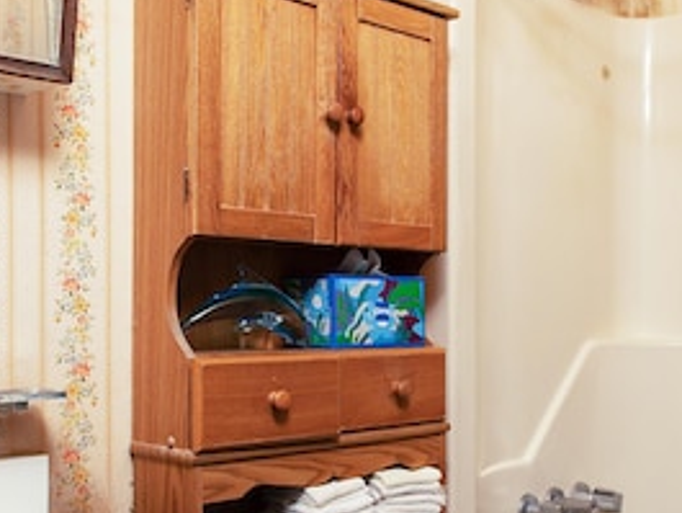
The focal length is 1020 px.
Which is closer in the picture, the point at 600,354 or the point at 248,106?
the point at 248,106

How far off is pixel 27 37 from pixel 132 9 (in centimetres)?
24

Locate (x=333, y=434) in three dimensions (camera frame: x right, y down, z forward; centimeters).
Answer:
(-1, 26, 148)

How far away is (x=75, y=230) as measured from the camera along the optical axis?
4.69 ft

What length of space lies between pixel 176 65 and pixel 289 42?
6.8 inches

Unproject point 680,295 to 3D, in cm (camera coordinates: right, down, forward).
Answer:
(76, 9, 227)

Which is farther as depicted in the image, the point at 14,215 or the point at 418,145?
the point at 418,145

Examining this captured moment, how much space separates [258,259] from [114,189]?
29cm

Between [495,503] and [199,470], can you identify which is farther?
[495,503]

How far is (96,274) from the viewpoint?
145cm

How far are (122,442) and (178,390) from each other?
15 cm

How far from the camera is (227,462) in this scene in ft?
4.48

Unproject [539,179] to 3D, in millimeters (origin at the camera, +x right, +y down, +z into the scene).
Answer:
(402, -153, 2093)

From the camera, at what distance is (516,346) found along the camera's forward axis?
2011 mm

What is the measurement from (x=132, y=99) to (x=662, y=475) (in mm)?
1351

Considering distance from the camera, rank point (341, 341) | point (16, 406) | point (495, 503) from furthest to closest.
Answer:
point (495, 503) → point (341, 341) → point (16, 406)

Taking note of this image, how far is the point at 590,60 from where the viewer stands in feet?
7.37

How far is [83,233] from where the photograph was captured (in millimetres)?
1436

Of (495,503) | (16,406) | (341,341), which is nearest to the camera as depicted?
(16,406)

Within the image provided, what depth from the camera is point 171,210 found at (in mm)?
1411

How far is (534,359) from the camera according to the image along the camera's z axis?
2.06 m

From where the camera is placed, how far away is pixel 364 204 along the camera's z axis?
1.58m

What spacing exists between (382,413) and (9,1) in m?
0.78
